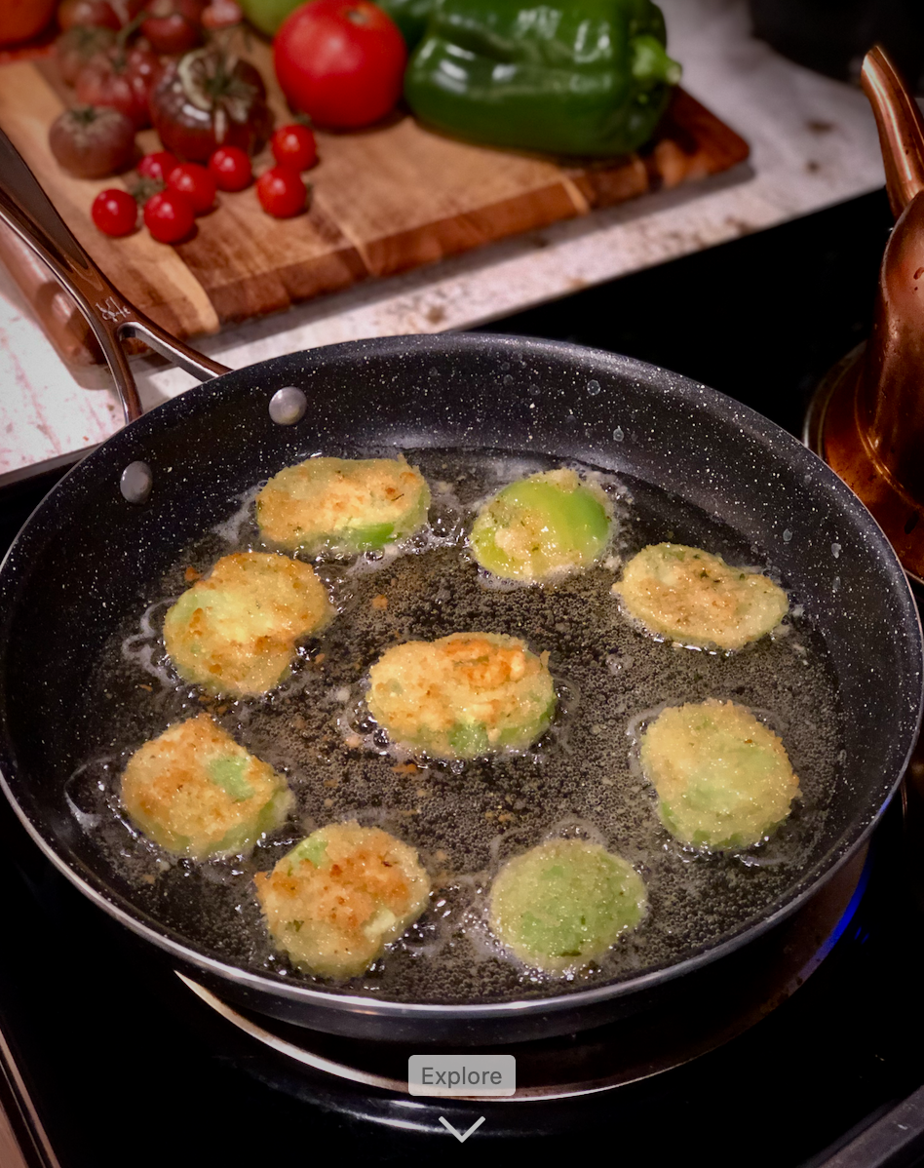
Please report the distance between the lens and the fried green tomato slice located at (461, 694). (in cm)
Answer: ~56.7 cm
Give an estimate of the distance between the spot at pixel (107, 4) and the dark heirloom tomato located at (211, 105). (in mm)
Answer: ~105 mm
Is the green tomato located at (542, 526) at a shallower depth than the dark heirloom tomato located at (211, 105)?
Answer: yep
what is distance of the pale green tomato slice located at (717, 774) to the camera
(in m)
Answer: ~0.549 m
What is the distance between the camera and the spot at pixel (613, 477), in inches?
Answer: ~25.9 in
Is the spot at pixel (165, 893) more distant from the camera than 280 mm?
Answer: yep
